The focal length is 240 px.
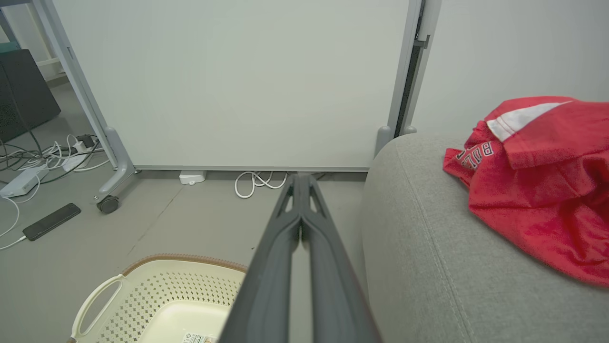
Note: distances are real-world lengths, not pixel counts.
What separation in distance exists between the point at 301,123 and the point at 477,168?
54.6 centimetres

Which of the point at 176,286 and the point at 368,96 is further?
the point at 368,96

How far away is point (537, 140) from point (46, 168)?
5.305 feet

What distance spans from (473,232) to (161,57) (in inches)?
32.14

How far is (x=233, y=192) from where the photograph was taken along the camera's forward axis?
85.9 centimetres

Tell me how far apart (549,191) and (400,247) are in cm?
16.1

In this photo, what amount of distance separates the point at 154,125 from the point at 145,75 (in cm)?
16.7

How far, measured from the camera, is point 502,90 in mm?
643

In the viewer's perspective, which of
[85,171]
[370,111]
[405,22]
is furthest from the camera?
[85,171]

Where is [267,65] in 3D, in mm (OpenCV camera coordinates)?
(-98, -291, 653)

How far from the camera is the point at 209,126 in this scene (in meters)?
0.775

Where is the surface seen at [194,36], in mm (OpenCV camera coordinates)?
(-292, -359, 619)

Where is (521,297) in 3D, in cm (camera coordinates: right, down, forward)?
(18.8, 11.0, 18.7)

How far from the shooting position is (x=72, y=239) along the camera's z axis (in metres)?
0.695

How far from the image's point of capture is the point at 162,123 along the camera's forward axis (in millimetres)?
777

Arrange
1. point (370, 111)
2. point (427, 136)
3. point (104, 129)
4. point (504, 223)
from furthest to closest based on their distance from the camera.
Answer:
point (104, 129) > point (370, 111) > point (427, 136) > point (504, 223)

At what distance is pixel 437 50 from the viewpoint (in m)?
0.601

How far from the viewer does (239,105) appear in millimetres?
725

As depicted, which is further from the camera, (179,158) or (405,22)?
(179,158)

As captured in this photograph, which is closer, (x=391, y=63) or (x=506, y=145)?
(x=506, y=145)

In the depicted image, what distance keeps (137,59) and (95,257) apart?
1.912ft

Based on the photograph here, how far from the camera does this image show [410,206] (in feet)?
1.050

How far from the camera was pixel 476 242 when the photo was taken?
0.781ft
